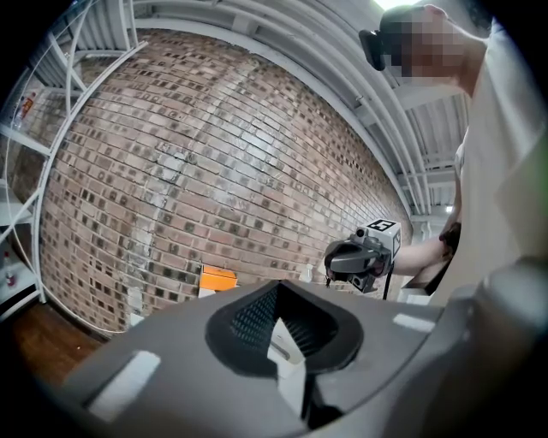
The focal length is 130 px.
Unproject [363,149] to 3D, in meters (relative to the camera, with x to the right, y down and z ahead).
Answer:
(0.960, -0.752, 1.142)

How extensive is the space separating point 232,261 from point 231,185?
1.167ft

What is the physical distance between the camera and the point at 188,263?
485 millimetres

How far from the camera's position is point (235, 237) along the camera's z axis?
57.9 cm

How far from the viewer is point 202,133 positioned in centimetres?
49.7

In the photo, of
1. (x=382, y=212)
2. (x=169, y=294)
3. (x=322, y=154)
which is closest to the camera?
(x=169, y=294)

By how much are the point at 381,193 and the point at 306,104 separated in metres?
1.332

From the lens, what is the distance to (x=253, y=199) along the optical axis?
2.031 ft

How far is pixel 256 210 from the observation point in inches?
24.63

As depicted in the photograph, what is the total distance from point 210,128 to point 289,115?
1.705ft

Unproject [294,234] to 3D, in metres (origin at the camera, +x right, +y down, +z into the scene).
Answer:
(0.110, 0.094, 0.728)

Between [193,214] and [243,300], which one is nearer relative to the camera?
[243,300]

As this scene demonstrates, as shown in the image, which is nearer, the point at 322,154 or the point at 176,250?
the point at 176,250

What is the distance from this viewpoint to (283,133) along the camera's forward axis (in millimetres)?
693

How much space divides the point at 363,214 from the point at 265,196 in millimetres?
1006

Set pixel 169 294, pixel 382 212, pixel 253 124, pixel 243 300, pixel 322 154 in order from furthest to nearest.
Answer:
pixel 382 212
pixel 322 154
pixel 253 124
pixel 169 294
pixel 243 300

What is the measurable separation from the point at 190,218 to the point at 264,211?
0.341 m

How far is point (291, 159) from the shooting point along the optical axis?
717mm

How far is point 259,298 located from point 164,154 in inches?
26.68

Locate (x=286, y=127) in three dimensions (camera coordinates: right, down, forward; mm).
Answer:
(72, -568, 701)

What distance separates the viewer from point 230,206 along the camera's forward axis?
0.570m

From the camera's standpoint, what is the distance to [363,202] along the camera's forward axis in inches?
43.14

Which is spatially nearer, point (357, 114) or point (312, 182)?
point (312, 182)
